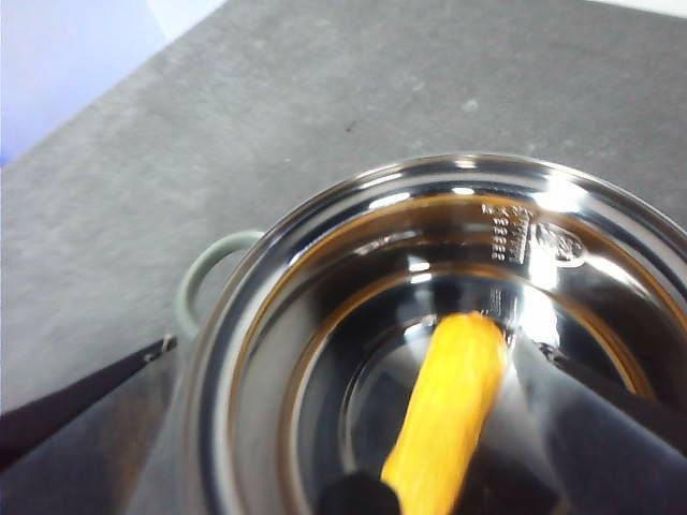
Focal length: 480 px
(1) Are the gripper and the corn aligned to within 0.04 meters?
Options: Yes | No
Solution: No
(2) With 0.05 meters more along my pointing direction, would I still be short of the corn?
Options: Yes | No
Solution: Yes
